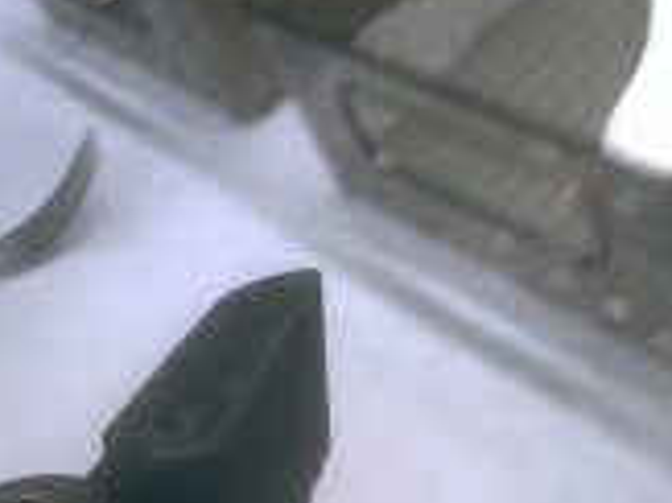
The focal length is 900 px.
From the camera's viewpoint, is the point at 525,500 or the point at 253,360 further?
the point at 525,500

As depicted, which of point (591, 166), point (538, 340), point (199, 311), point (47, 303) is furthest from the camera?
point (47, 303)

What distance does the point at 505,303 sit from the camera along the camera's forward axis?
0.828 feet

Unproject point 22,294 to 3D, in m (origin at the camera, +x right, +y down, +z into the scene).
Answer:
(-0.102, 0.015, 0.321)

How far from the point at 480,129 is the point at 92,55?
24.5 cm

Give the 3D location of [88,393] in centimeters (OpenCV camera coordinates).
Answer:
(-7.2, 4.3, 28.5)

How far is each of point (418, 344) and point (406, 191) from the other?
4.4 centimetres

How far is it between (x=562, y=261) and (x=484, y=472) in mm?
57

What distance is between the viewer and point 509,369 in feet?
0.79

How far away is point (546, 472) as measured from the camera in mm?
218

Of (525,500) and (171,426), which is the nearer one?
(171,426)

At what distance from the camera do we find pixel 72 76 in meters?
0.39

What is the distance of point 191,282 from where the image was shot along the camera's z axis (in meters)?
0.30

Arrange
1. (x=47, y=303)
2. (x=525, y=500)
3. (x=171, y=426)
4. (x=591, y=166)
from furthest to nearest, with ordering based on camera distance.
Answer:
(x=47, y=303)
(x=525, y=500)
(x=591, y=166)
(x=171, y=426)

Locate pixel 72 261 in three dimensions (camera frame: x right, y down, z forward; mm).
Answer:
(-87, 4, 324)

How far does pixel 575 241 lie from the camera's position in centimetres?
21.7

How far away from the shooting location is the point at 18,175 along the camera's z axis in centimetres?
36.3

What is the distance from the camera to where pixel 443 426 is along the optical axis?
236 millimetres

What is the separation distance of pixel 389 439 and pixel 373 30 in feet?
0.42

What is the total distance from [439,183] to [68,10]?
0.21 metres

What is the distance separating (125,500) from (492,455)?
0.554ft

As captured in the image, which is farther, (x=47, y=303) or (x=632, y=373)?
(x=47, y=303)

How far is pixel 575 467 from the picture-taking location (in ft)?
0.71
